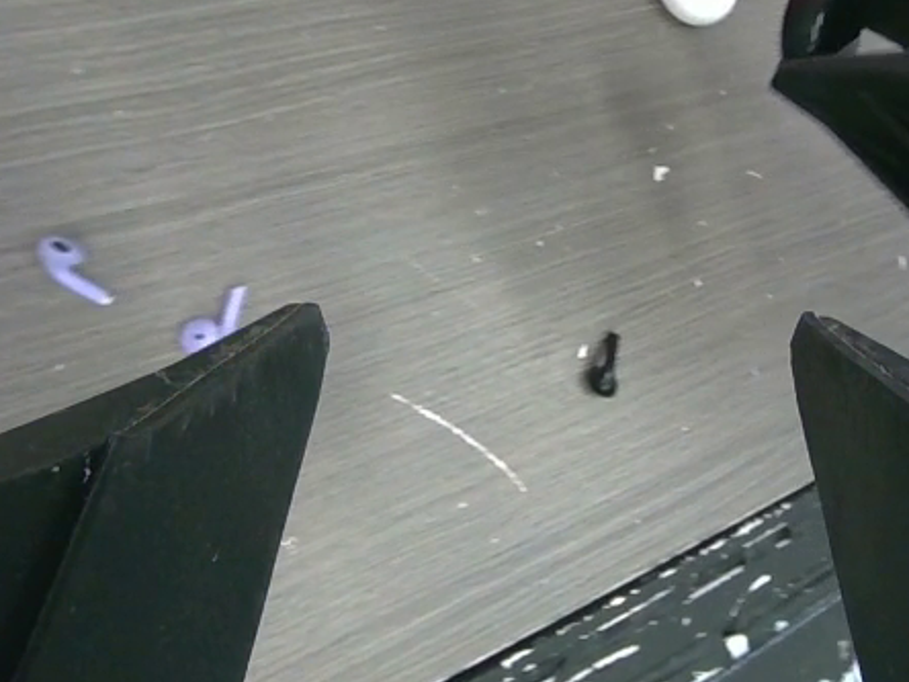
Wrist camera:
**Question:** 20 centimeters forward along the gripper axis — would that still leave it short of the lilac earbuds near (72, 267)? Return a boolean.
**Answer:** False

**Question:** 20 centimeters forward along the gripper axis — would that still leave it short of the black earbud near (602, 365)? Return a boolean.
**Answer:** False

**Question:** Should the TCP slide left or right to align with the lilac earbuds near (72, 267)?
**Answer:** left

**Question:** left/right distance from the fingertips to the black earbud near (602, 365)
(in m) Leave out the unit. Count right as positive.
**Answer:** 0.019

